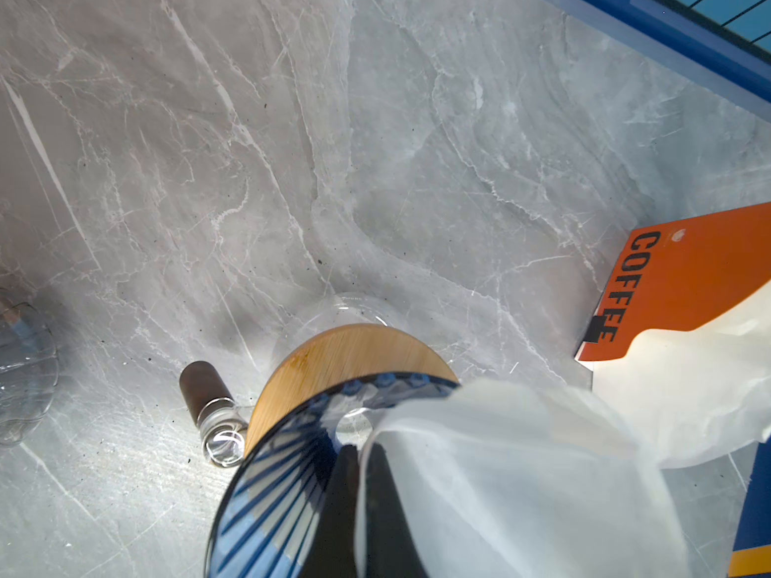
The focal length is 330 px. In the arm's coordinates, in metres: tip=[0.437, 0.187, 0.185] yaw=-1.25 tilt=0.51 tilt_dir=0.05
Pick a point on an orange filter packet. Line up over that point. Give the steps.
Orange filter packet: pixel (707, 271)
Spot straight below the gripper: (333, 344)
Error right in the image ≈ 0.238 m
Error up in the image ≈ 0.051 m
Image right, in the arm's axes = (cos(yaw), sin(yaw)) = (cos(-1.25), sin(-1.25)) = (0.315, -0.949)
Image up, in the arm's axes = (-sin(yaw), cos(yaw)) = (0.949, 0.315)
Move = error right × image right + error up × image up = 0.238 × (0.315, -0.949) + 0.051 × (0.949, 0.315) = (0.123, -0.210) m
Goal = tip + move = (0.437, 0.187) + (0.123, -0.210) = (0.560, -0.023) m
Length of the move = √(0.123² + (-0.210)²) = 0.243 m
Already lined up (within 0.02 m)? 0.243 ≥ 0.02, so no
